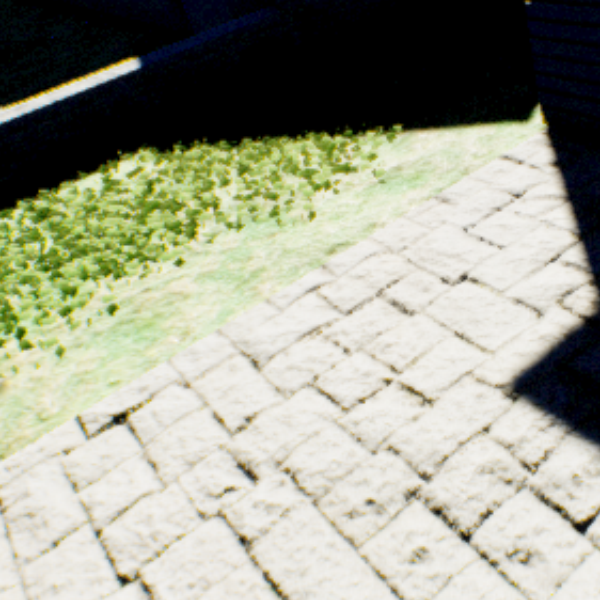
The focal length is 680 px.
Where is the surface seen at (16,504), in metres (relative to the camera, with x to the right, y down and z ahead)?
(-1.56, 1.16, 4.49)

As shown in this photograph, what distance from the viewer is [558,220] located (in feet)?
15.9

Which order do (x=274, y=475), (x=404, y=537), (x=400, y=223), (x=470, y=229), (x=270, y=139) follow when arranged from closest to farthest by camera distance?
(x=404, y=537)
(x=274, y=475)
(x=470, y=229)
(x=400, y=223)
(x=270, y=139)

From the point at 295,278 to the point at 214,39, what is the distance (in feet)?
16.9

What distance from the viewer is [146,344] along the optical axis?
17.6ft

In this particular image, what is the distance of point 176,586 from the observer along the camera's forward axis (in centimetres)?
360

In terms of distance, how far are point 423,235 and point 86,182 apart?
4.73m

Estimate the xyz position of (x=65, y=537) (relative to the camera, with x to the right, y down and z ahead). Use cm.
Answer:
(-120, 125, 414)

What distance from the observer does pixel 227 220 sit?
21.1ft

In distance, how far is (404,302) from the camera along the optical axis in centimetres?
471

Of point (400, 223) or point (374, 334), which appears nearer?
point (374, 334)

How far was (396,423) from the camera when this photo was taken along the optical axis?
3.88 meters

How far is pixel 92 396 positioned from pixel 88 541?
4.10 ft

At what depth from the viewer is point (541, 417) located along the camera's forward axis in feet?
11.6

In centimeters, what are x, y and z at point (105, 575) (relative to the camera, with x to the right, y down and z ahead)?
(-91, 136, 382)

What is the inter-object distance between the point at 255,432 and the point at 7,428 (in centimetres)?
187

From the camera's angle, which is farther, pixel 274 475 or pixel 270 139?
pixel 270 139

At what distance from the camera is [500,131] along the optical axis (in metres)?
6.29

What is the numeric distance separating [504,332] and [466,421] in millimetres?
729

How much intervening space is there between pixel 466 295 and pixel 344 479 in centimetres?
154

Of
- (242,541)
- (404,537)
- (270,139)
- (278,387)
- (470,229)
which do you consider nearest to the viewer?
(404,537)

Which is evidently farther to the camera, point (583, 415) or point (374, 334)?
point (374, 334)

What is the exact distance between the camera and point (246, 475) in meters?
4.00
